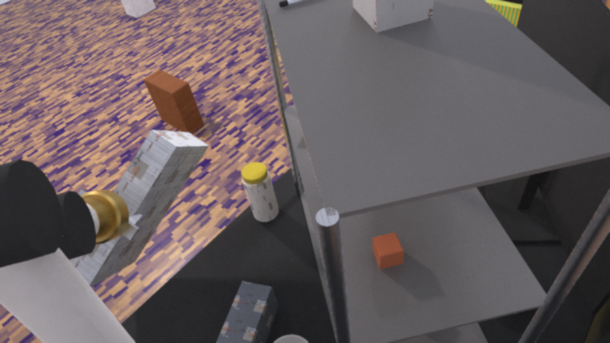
**Question:** How far does the camera sit from the spot at column 273, row 177 (m)? Digits only.
**Answer:** 2.008

**Question:** Tell me the distance from the viewpoint to the jar at pixel column 260, row 191. (in m) Digits only.
**Answer:** 0.917

**Question:** Checking: how far is the cube at pixel column 387, row 250 from my camera right now (m)? Digits only.
**Answer:** 0.557

**Question:** I'm trying to figure out if the box at pixel column 145, row 199 or the spot at column 238, row 201 is closer to the camera. Which?
**Answer:** box at pixel column 145, row 199

**Question:** depth of the spot at column 188, row 94
(in m) Digits only.
**Answer:** 2.181

**Question:** The spot at column 520, row 7 — depth (m)? Digits only.
**Answer:** 0.963

